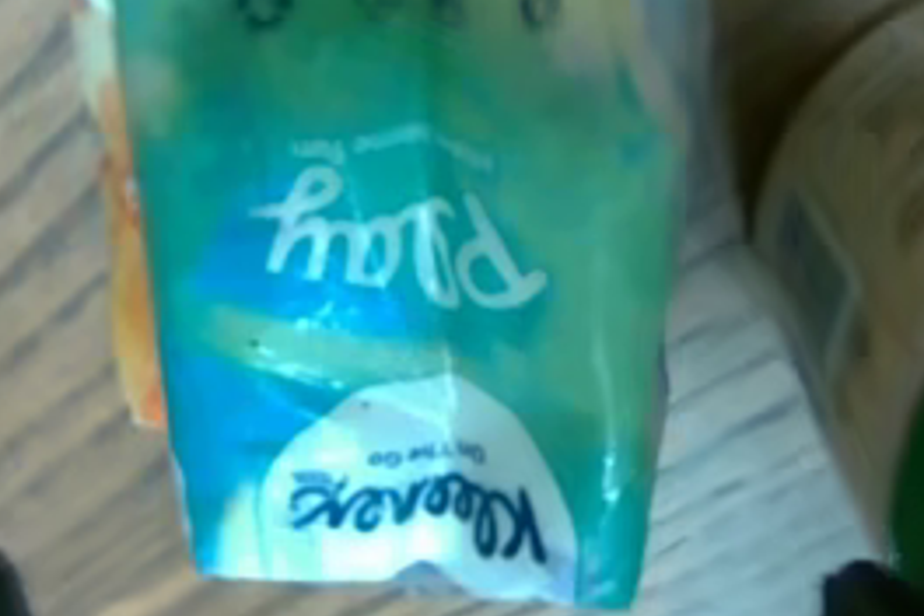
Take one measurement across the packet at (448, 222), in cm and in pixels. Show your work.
Actual size ≈ 4.7 cm
Edge pixels: (145, 209), (677, 232)
Size in the image = √((677 - 145)² + (232 - 209)²) = 532 px
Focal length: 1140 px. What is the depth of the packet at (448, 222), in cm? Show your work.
Distance = focal length · actual size / size in the image = 1140 · 4.7 / 532 = 10.1 cm
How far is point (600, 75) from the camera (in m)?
0.094
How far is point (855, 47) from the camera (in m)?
0.144
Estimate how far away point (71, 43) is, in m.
0.150
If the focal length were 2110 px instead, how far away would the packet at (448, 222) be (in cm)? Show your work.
Distance = focal length · actual size / size in the image = 2110 · 4.7 / 532 = 18.6 cm
